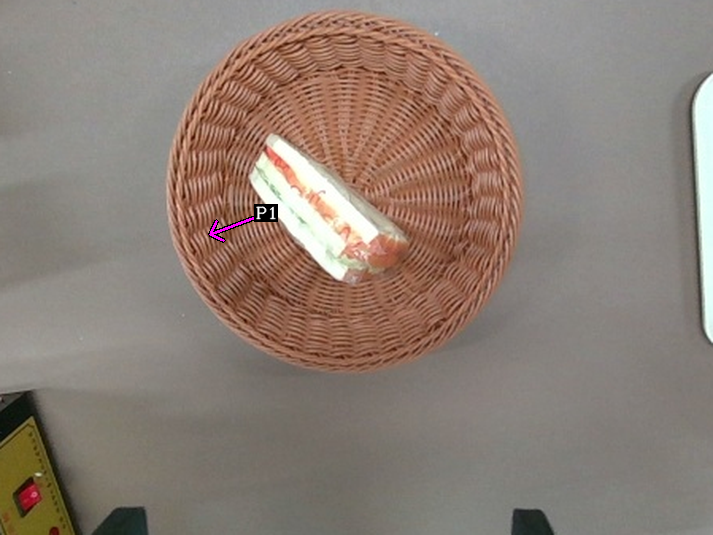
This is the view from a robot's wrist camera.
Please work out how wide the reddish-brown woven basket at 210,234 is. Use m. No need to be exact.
around 0.29 meters
